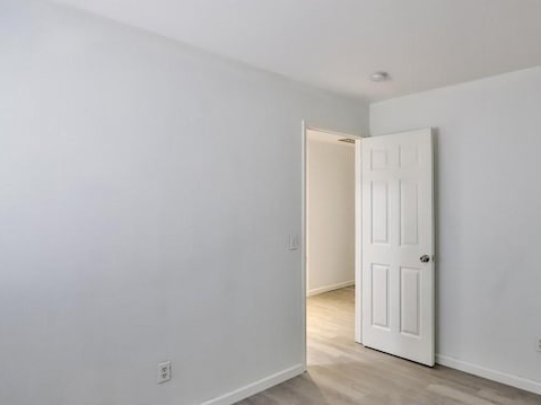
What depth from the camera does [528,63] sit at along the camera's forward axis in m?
2.57

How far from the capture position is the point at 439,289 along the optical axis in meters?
3.20

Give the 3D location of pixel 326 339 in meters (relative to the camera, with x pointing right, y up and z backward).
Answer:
(0.59, -1.41, -3.90)

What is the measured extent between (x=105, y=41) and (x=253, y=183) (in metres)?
1.26

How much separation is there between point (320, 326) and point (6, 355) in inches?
123

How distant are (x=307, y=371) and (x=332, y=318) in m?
1.57

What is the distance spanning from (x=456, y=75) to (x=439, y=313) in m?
1.98

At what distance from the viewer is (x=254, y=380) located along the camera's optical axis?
2.81 m

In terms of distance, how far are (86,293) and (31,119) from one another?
918mm

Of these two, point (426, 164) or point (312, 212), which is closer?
point (426, 164)

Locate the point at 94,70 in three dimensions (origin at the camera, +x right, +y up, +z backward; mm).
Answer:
(-941, 711, -2137)

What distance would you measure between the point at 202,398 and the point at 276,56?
232 centimetres

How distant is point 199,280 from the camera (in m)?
2.53

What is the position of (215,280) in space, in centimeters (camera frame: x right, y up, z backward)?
(-37, -53, -261)

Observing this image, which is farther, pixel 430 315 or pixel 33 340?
pixel 430 315

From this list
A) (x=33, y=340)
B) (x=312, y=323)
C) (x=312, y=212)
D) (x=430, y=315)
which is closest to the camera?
(x=33, y=340)

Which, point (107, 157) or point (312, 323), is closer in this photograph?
point (107, 157)

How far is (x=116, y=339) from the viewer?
2.20m

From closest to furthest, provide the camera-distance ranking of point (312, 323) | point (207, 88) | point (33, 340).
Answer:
point (33, 340) → point (207, 88) → point (312, 323)

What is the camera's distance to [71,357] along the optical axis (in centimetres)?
204

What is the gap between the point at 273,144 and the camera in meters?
2.95

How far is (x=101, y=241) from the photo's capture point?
215cm

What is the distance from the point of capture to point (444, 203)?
3.18 meters
